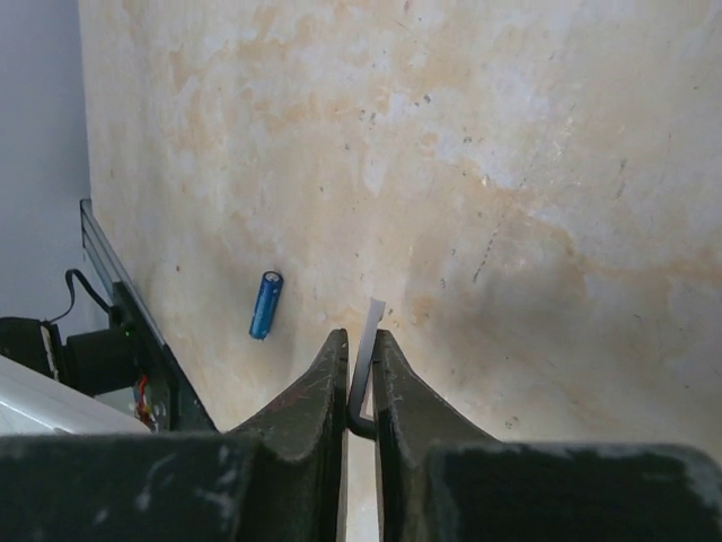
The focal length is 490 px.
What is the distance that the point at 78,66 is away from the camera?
2.021 feet

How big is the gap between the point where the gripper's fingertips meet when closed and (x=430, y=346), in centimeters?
3.5

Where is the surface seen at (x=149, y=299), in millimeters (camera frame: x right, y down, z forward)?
(-206, 28, 481)

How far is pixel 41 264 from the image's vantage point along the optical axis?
71.2 centimetres

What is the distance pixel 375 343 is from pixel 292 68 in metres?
0.144

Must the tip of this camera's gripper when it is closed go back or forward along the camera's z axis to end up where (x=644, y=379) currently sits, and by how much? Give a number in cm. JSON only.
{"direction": "back", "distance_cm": 3.4}

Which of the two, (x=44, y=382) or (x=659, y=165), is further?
(x=44, y=382)

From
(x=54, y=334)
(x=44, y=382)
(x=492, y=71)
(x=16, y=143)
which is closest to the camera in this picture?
(x=492, y=71)

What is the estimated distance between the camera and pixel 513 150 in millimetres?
136

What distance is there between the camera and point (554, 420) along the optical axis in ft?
0.449

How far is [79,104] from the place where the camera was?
63.8 centimetres

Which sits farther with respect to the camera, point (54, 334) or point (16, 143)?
point (16, 143)

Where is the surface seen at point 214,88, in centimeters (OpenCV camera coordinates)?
(-8.6, -10.7, 29.0)

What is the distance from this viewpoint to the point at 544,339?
5.36 inches

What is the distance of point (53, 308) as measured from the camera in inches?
29.65

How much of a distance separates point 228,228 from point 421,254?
0.168 metres

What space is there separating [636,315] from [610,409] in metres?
0.026

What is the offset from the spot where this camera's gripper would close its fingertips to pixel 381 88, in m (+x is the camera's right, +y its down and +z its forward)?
(0.006, -0.087, 0.027)

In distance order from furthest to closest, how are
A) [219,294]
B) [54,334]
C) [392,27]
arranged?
[54,334] > [219,294] > [392,27]

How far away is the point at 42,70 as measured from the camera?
1.970 ft

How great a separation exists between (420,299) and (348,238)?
0.154ft

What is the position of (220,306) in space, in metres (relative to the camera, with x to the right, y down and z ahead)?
(-0.095, 0.024, 0.333)

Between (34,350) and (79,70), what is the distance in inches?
14.90

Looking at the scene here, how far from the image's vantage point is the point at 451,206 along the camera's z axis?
157 mm

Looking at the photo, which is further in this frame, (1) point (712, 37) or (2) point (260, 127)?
(2) point (260, 127)

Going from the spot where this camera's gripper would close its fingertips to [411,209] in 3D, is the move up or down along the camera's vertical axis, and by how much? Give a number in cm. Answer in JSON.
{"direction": "up", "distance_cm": 4.3}
